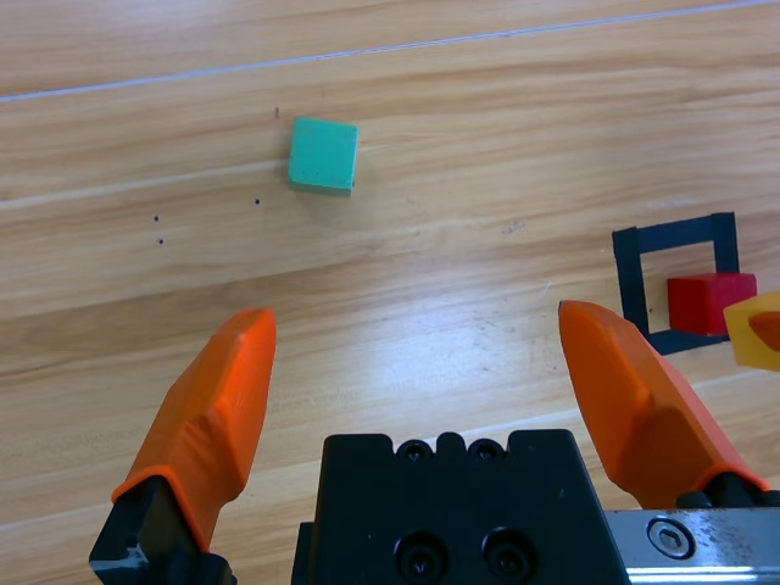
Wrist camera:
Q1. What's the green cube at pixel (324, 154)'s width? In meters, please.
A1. approximately 0.042 m

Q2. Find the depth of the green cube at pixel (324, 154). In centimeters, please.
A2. approximately 29.7 cm

